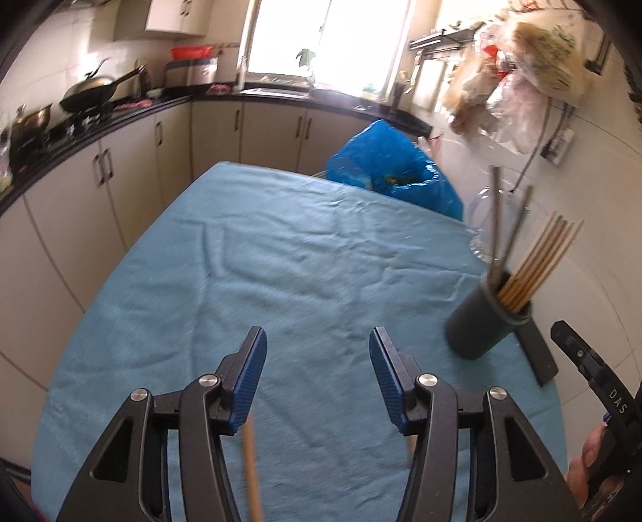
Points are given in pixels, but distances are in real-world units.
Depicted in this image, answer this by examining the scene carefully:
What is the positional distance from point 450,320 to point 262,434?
0.257 m

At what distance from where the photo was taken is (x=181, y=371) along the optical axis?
7.40 inches

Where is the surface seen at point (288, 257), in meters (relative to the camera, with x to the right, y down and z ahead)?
(-0.040, -0.014, 0.325)

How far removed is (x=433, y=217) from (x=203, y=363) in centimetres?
53.0

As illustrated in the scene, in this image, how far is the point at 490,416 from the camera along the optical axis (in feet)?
0.176

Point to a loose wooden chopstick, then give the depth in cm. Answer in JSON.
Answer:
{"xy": [252, 474], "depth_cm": 13.7}

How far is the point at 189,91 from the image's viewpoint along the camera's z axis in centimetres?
103.8

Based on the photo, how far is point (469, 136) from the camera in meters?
0.783

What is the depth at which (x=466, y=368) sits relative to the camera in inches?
9.90

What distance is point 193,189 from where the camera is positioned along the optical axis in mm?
396

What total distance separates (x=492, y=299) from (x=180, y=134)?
1.598 m

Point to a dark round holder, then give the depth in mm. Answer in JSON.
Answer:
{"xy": [484, 321], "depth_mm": 223}

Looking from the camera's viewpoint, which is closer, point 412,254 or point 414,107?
point 412,254

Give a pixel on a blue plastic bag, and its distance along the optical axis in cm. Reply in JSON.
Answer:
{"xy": [393, 168], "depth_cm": 73.9}

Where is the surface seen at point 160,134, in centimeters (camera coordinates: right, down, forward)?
(-82.0, -69.3, 93.9)

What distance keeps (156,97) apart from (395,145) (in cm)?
144.1

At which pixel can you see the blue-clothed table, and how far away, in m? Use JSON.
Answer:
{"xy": [281, 261], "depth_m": 0.317}

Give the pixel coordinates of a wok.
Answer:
(92, 92)

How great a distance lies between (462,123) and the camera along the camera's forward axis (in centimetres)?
77.8

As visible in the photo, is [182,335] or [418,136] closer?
[182,335]

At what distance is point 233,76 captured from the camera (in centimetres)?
136.2

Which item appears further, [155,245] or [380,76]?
[380,76]
